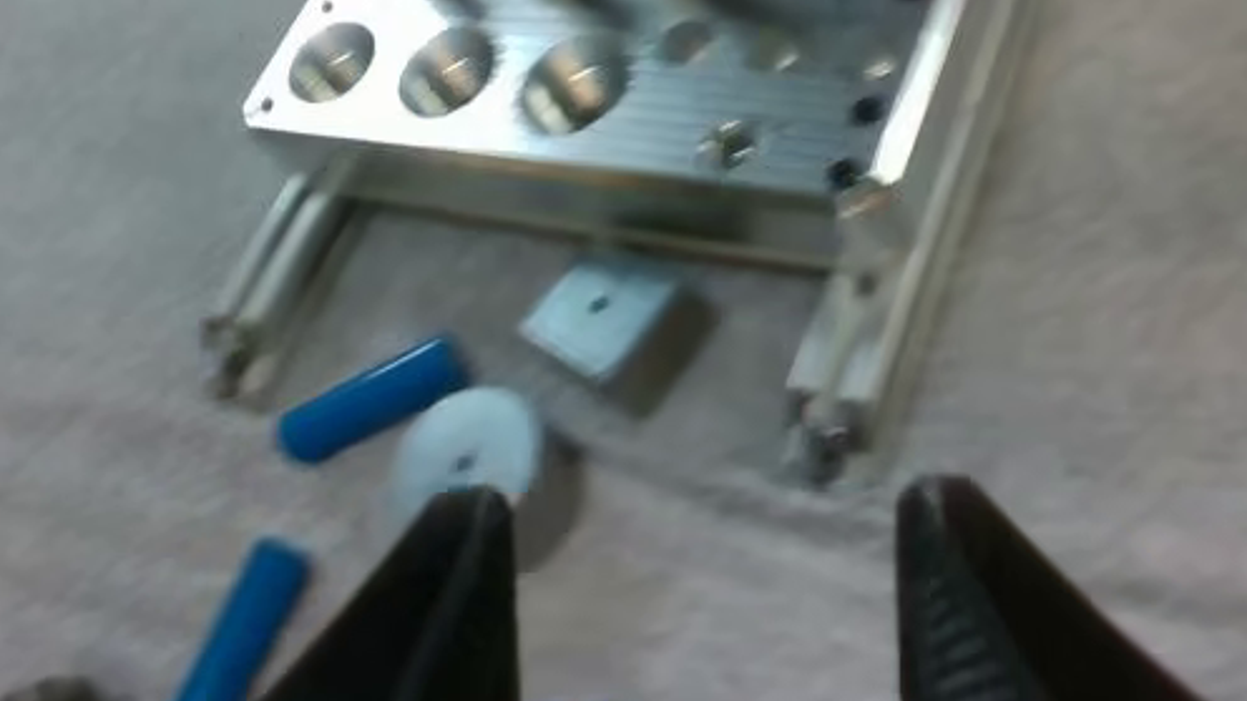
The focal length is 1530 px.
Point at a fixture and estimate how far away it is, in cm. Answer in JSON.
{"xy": [659, 6], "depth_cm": 49.0}
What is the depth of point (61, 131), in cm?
68.3
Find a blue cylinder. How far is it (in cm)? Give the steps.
Pixel: (370, 395)
Opposite edges: (278, 448), (464, 355)
Size in the image = sqrt((464 - 278)**2 + (448 - 355)**2) = 208 px
Actual size ~ 6.9 cm
Depth = focal length * actual size / size in the image = 1530 * 6.9 / 208 = 50.8 cm
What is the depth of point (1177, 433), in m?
0.400
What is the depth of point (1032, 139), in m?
0.472
